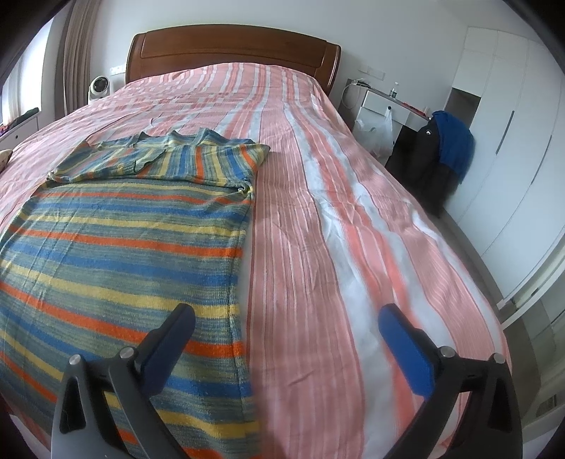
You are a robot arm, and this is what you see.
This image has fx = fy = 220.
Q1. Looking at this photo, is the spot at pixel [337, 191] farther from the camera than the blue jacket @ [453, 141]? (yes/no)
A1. no

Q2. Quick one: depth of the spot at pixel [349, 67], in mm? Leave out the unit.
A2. 1363

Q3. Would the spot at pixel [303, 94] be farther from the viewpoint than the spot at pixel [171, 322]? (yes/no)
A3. yes

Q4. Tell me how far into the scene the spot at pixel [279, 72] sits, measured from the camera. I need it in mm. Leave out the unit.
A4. 1135

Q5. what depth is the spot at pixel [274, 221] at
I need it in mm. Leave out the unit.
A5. 239

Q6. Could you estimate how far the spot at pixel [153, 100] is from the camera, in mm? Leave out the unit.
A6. 654

